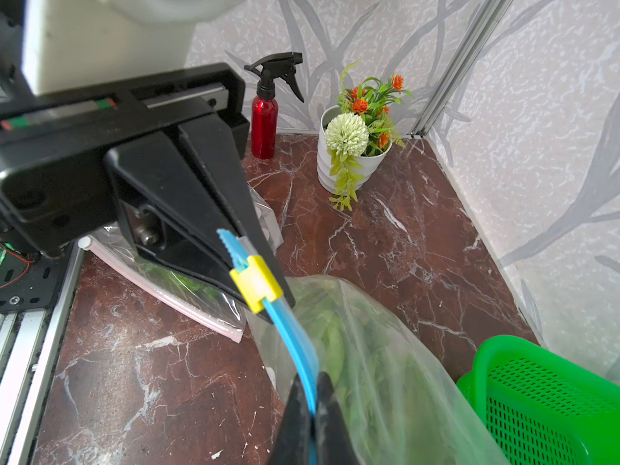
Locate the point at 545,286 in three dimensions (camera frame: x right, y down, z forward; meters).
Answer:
(0.422, 0.091, 0.467)

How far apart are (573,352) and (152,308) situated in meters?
0.662

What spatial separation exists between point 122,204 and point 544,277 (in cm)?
62.0

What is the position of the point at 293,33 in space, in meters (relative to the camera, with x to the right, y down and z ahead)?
(-0.032, -0.361, 0.511)

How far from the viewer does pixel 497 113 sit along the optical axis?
0.537 m

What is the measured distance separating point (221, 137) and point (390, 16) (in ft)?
1.892

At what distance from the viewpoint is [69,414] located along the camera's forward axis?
0.289 metres

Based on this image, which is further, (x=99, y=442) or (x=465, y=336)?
(x=465, y=336)

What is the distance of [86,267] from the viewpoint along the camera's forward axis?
1.211ft

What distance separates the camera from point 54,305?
337 mm

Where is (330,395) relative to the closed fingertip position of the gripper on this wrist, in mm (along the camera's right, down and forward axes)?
(6, -5, -16)

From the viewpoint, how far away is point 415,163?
62.7 centimetres

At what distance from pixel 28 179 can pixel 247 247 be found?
2.56 inches

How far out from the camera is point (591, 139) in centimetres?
39.9

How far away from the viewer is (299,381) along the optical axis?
0.084 metres

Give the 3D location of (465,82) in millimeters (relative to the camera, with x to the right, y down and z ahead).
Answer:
(359, -323, 605)

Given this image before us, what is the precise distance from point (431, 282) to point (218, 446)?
15.40 inches

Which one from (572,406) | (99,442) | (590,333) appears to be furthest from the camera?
(590,333)

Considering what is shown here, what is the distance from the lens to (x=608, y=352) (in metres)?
0.391

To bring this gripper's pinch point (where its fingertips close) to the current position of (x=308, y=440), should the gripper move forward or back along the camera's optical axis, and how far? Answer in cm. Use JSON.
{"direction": "back", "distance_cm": 3.1}

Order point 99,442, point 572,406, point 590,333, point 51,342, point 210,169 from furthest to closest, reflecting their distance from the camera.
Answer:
point 590,333 > point 572,406 > point 51,342 > point 99,442 > point 210,169

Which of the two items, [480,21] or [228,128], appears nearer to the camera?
[228,128]

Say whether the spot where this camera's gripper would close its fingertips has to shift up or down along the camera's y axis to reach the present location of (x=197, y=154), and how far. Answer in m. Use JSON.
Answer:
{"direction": "up", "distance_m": 0.079}

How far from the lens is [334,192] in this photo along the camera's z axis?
51.8cm

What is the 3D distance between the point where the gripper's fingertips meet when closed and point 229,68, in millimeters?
137

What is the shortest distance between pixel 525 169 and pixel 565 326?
26.5 centimetres

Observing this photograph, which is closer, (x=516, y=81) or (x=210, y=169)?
(x=210, y=169)
